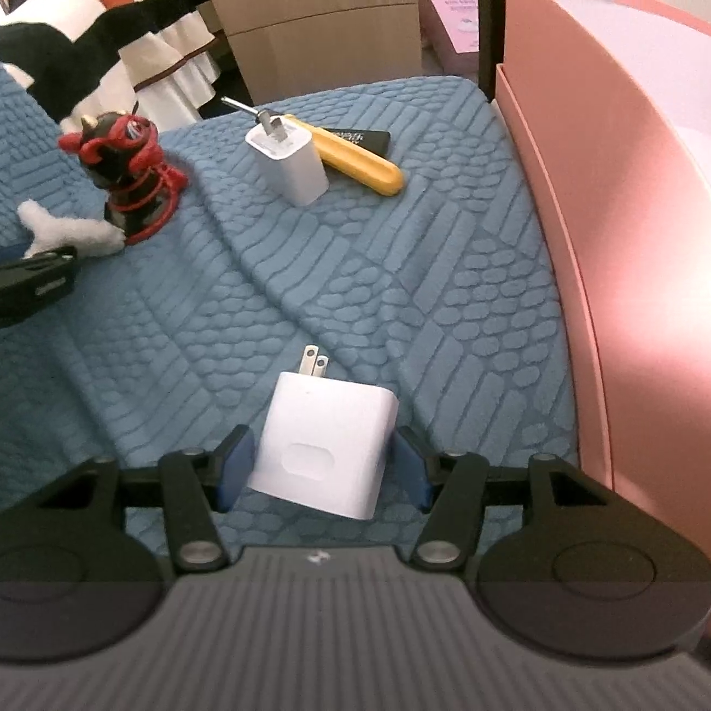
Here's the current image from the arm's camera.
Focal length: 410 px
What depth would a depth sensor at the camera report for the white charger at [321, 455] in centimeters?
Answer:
12.8 centimetres from the camera.
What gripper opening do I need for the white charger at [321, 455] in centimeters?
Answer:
4.2 centimetres or so.
